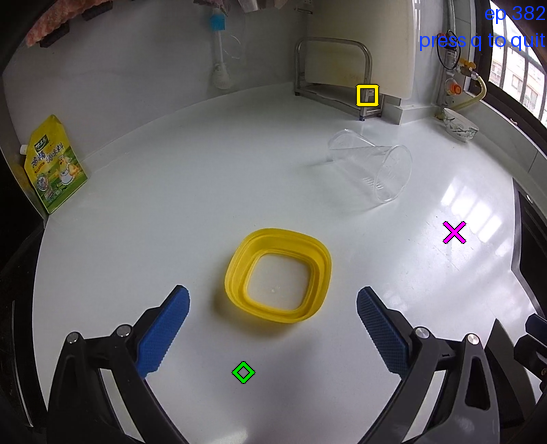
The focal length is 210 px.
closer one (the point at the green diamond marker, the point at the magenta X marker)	the point at the green diamond marker
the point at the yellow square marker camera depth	12.4 inches
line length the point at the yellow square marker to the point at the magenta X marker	11.7 inches
